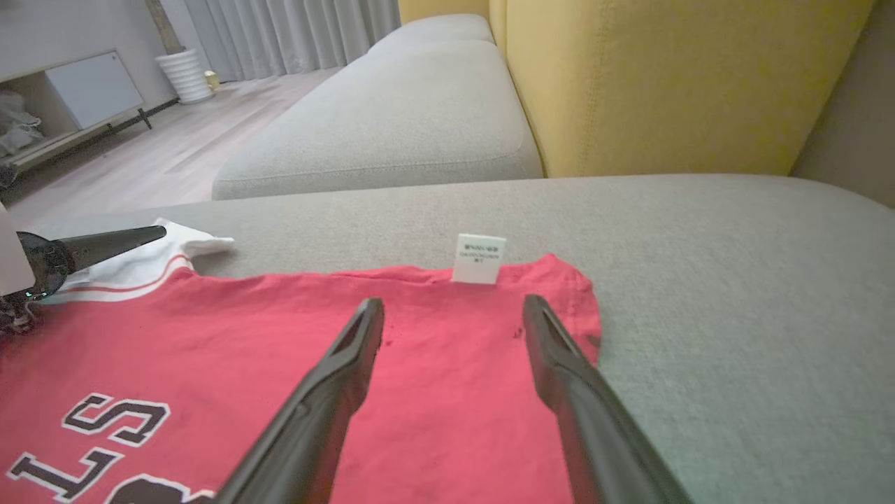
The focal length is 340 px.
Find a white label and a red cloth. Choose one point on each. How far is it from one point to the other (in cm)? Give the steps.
White label: pixel (478, 257), depth ≈ 19.0 cm
Red cloth: pixel (448, 377), depth ≈ 17.6 cm
Difference across the image ≈ 6.4 cm
Depth difference = 19.0 - 17.6 = 1.4 cm
Total distance = sqrt(difference across the image^2 + depth difference^2) = sqrt(6.4^2 + 1.4^2) = 6.6 cm
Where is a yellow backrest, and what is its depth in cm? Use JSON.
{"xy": [665, 84], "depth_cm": 37.6}
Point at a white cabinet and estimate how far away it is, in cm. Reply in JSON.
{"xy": [90, 87], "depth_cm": 187.4}
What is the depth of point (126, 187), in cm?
151.3
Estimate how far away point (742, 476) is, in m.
0.13
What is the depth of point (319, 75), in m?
3.09
